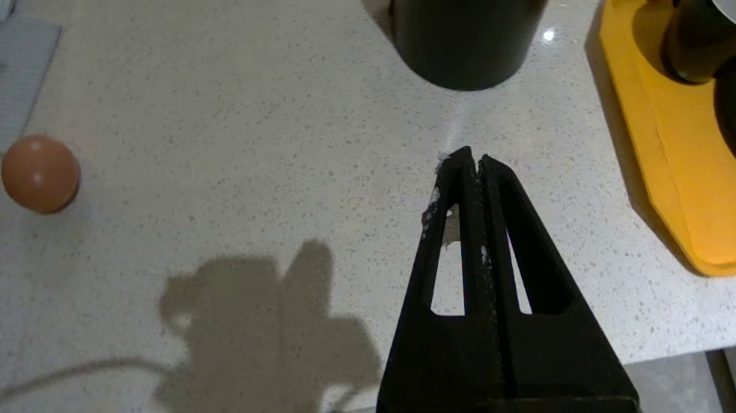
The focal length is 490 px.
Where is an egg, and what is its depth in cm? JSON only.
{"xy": [39, 163], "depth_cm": 34.7}
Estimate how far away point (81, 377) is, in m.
0.339
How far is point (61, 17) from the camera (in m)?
0.426
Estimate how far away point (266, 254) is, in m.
0.382
